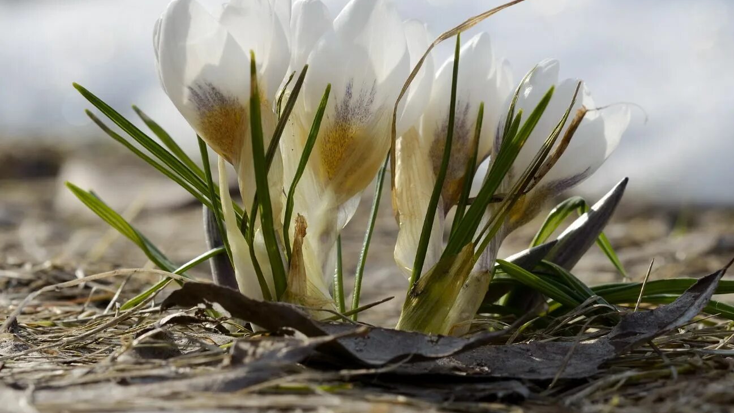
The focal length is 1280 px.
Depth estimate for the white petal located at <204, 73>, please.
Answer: 26.1 cm
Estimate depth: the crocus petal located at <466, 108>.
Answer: 28.2 cm
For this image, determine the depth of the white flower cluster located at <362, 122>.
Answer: 27.0 cm
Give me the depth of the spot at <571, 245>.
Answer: 30.1 cm
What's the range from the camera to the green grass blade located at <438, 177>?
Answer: 27.1 cm
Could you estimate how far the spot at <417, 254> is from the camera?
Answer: 27.7 cm
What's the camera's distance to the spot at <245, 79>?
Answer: 26.3 cm
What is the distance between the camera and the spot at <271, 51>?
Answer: 26.3 cm
